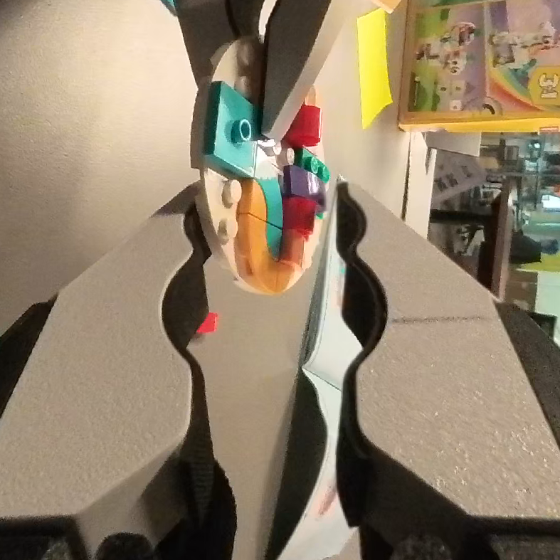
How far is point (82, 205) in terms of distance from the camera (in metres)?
0.160

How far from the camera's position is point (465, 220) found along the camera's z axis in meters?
2.738

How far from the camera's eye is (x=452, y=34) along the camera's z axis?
19.42 inches

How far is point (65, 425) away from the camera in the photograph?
0.076m
